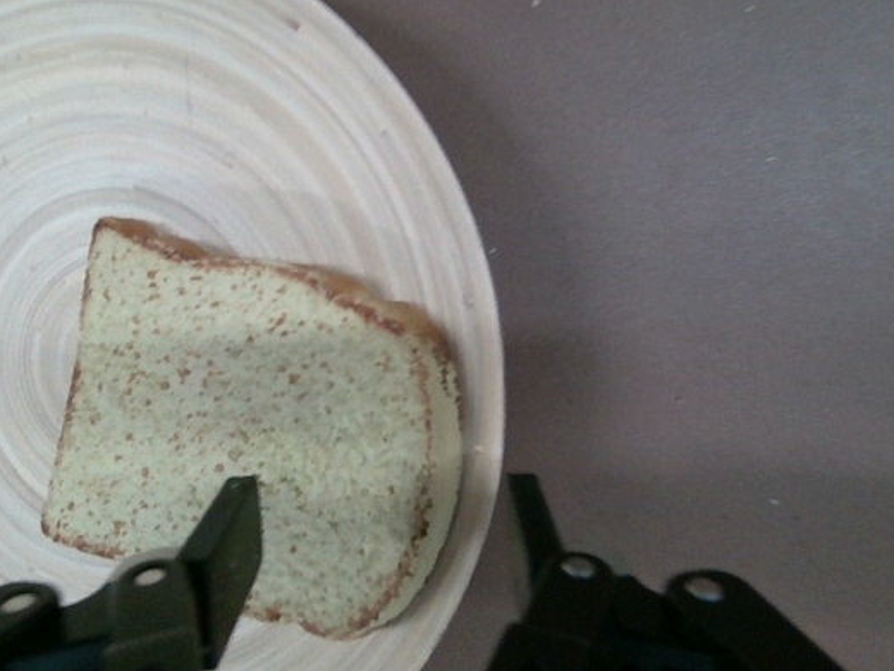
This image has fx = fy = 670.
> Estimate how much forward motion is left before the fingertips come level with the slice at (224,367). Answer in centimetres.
Approx. 5 cm.
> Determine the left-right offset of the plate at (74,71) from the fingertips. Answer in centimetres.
From here, 11 cm to the left.
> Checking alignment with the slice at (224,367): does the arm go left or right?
For the slice at (224,367), it's left.
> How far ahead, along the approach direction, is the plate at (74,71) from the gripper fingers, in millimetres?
Around 90 mm to go.
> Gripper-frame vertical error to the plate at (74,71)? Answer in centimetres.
You'd move 12 cm up.
